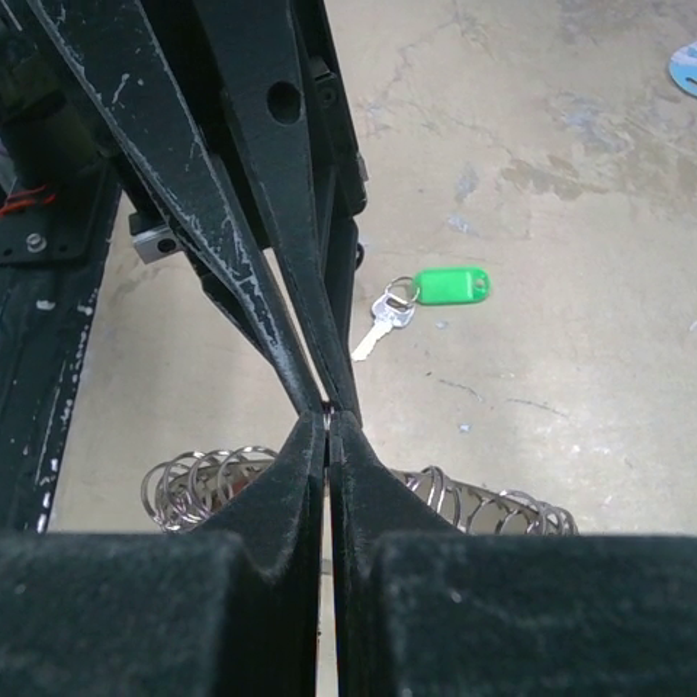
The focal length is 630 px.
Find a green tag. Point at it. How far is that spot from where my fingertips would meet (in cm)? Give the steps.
Where the fingertips would meet: at (327, 423), depth ≈ 15.0 cm
Green tag: at (447, 286), depth ≈ 39.3 cm
Forward = object depth - fingertip depth = 39.3 - 15.0 = 24.3 cm
Right of the fingertips ≈ 7.2 cm
Down from the fingertips ≈ -6.0 cm
Distance = √(forward² + right² + down²) = √(24.3² + 7.2² + (-6.0)²) = 26.0 cm
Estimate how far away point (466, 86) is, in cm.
51.3
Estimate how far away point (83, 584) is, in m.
0.033
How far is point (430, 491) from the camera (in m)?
0.328
